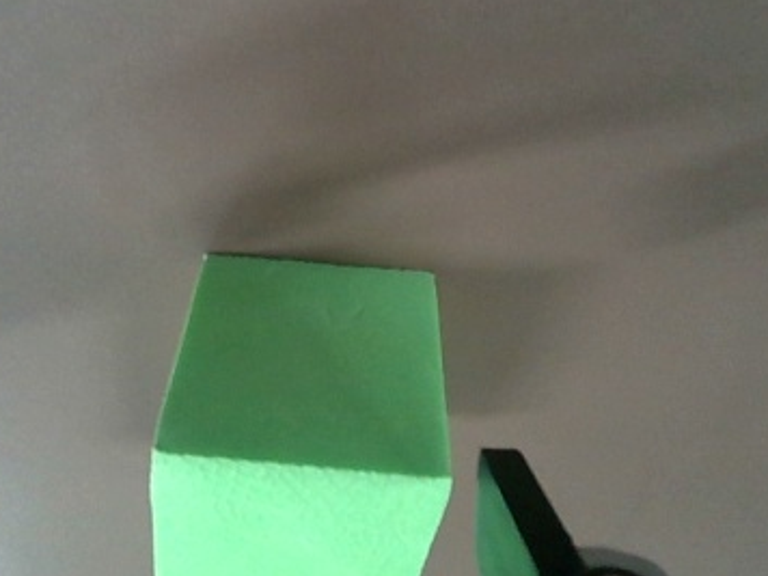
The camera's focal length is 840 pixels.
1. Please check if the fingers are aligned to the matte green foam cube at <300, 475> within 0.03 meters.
Yes
